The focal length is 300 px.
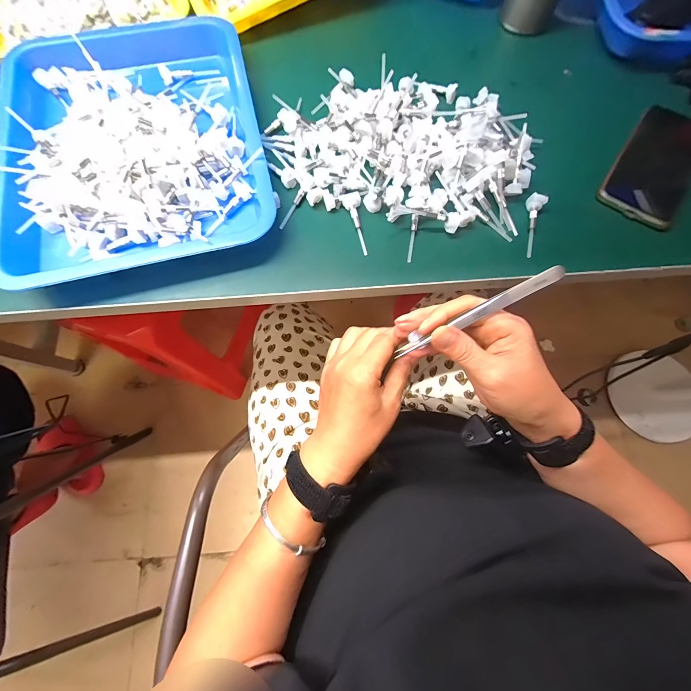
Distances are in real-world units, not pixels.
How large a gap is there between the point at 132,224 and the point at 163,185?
0.051 m

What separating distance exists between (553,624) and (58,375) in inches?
54.74

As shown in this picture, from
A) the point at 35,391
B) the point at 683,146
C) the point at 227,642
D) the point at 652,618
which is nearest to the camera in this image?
the point at 652,618

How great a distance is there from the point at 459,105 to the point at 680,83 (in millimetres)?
273

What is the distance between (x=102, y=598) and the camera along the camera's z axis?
0.866m

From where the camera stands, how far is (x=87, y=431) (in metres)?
1.038

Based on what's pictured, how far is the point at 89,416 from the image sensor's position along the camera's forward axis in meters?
1.054

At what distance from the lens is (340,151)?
32.4 centimetres

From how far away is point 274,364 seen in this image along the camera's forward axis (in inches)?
20.04

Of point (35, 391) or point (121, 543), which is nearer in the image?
point (121, 543)

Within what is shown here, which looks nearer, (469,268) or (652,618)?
(652,618)

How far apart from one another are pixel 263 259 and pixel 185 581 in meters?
0.352

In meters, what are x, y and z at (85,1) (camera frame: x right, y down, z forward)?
(-0.317, -0.419, 0.362)

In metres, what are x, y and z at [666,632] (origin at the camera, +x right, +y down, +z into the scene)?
(0.194, 0.173, 0.180)

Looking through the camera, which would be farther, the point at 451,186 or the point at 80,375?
the point at 80,375

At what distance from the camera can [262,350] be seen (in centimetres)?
53.7

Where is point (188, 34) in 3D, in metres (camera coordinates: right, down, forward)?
(-0.191, -0.378, 0.362)

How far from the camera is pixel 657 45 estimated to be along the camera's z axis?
1.124 ft

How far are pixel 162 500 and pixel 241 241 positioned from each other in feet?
3.254

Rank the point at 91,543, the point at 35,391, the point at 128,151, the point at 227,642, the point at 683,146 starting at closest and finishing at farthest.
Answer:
the point at 227,642 → the point at 128,151 → the point at 683,146 → the point at 91,543 → the point at 35,391

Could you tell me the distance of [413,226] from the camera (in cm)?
30.8

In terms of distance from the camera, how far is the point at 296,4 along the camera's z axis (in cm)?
38.5

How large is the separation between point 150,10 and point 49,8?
4.57 inches
